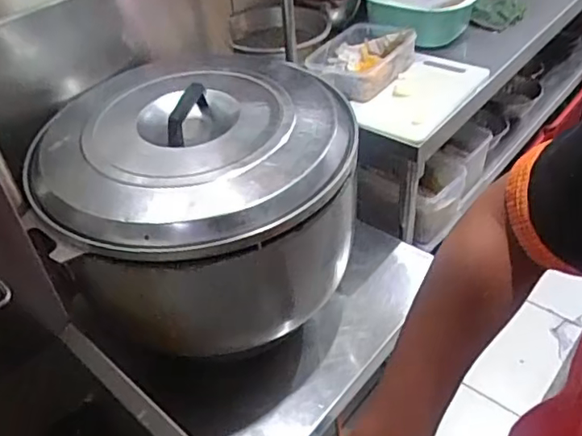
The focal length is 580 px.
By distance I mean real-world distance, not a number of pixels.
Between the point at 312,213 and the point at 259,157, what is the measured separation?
0.368ft

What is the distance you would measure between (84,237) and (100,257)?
0.034 meters

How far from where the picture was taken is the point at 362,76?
1.232m

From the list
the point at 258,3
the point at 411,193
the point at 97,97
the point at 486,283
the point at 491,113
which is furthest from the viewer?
the point at 491,113

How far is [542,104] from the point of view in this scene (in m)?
1.894

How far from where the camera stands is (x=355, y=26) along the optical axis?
4.520 ft

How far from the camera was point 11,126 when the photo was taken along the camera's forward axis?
1.084 metres

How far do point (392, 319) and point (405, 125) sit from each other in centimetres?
39.1

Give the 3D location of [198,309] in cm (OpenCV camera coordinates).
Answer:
(-14.3, 14.1, 89.4)

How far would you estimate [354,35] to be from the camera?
138.2 centimetres

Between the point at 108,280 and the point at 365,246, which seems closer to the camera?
the point at 108,280

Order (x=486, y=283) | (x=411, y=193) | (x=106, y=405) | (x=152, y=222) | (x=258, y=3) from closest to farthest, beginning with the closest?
1. (x=486, y=283)
2. (x=152, y=222)
3. (x=106, y=405)
4. (x=411, y=193)
5. (x=258, y=3)

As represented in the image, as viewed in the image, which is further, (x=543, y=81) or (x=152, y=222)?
(x=543, y=81)

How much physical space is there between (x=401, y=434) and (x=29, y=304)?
1.887 feet

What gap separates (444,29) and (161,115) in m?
0.821

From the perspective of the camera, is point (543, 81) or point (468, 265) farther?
point (543, 81)

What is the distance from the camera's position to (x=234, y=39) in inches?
60.05

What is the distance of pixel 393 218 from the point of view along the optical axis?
1.492m

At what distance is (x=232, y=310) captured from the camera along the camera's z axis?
917mm

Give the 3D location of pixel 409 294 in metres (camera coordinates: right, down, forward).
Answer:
(0.252, 0.163, 1.229)

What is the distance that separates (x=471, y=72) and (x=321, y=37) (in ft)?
1.150

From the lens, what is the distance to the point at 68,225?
794 mm

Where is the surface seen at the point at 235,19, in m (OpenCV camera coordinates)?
(-0.140, -0.504, 1.486)
